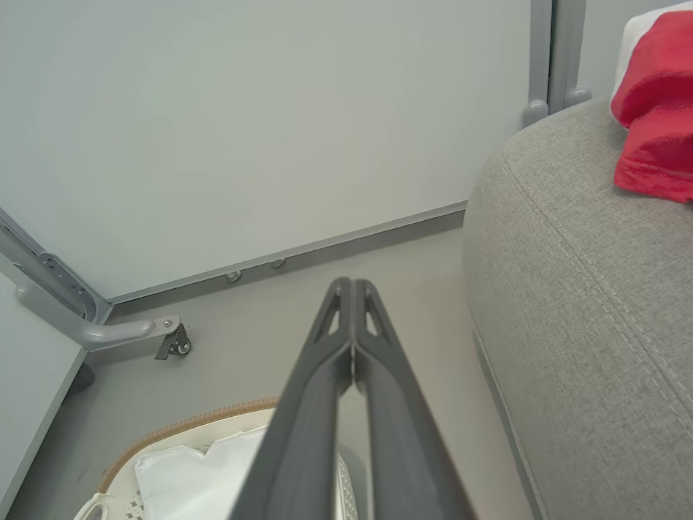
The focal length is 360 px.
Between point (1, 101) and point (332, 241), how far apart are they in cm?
58.3

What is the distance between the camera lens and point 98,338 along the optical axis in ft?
2.24

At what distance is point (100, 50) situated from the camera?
0.48 m

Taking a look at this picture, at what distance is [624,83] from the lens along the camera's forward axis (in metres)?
0.24

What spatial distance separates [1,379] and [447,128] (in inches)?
32.60

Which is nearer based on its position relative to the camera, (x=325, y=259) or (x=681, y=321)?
(x=681, y=321)

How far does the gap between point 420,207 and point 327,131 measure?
0.23 metres

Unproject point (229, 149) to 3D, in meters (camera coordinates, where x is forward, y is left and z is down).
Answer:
(0.594, 0.195, -0.185)

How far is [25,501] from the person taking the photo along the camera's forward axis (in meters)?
0.58

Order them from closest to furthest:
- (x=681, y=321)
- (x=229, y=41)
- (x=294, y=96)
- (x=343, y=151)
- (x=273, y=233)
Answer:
(x=681, y=321) → (x=229, y=41) → (x=294, y=96) → (x=343, y=151) → (x=273, y=233)

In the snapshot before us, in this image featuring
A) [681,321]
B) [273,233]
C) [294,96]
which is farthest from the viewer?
[273,233]

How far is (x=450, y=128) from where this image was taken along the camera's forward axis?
1.956ft

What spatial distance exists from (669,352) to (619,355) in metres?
0.02

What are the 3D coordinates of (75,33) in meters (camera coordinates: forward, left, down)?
(0.464, 0.370, -0.310)

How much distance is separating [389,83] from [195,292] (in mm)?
637

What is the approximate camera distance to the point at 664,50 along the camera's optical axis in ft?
0.69

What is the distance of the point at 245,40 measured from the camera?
1.613 feet

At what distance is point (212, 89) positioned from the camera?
530 millimetres

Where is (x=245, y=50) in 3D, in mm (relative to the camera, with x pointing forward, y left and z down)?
(500, 143, -297)

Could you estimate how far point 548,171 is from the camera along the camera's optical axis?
28.4 cm

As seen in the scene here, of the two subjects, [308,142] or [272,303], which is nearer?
[308,142]

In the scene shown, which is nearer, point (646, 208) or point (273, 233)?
point (646, 208)

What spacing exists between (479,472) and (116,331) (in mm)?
674
